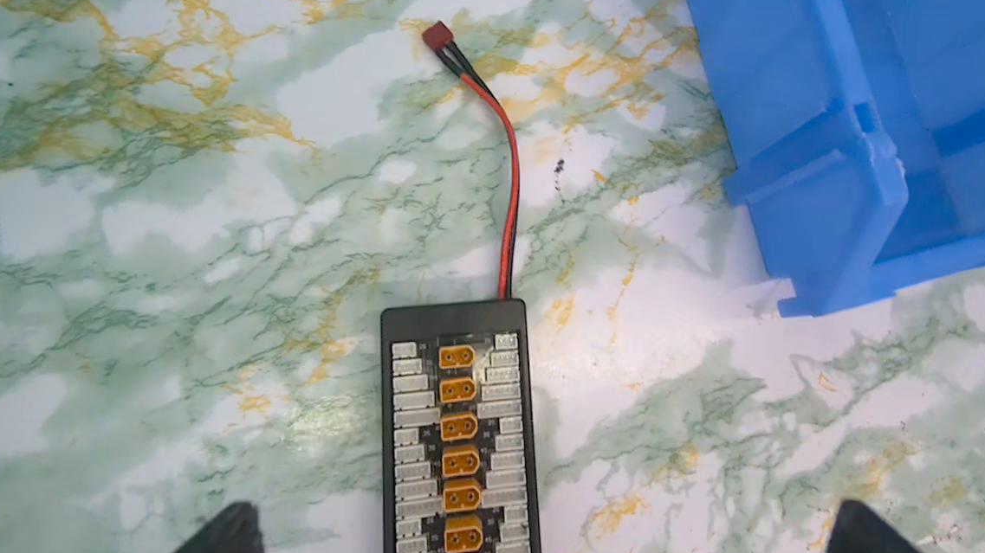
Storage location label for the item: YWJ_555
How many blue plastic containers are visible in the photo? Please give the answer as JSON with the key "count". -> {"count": 1}
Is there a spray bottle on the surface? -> No, there is no spray bottle on the surface.
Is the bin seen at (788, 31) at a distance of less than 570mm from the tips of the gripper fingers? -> Yes
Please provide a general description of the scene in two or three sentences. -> A black board bearing a column of amber connectors and rows of white sockets lies on a marble-patterned surface, with a cable extending from one end. Part of a blue plastic container is visible at the upper right. Dark, blurred gripper tips appear at the lower edge of the image.
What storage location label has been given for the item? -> YWJ_555
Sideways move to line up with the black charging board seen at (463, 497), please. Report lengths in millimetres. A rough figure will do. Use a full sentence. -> Lining my fingers up with the black charging board seen at (463, 497) takes a sideways move of 28mm to the left.
